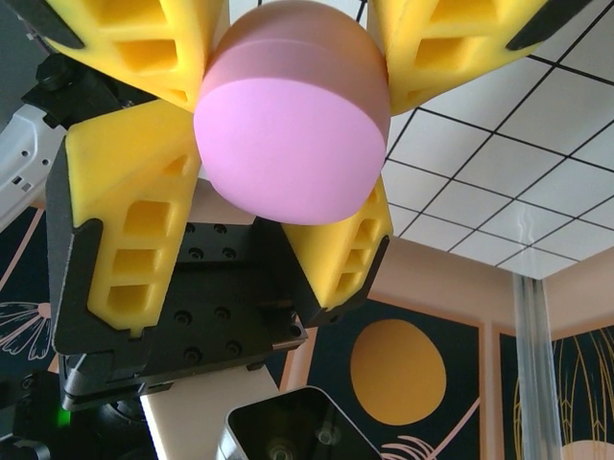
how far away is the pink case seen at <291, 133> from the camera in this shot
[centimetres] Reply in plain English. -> 6.8 centimetres or so.
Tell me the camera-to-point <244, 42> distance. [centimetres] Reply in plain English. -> 6.4 centimetres, roughly.
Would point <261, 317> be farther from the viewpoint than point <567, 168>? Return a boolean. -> false
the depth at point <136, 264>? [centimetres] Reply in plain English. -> Approximately 10.0 centimetres.
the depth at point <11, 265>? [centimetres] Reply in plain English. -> 62.7 centimetres, roughly.
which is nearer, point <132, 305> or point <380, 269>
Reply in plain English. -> The nearer one is point <132, 305>.
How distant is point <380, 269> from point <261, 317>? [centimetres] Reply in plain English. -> About 61.1 centimetres apart.
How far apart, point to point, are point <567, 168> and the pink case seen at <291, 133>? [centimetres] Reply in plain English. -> approx 53.4 centimetres
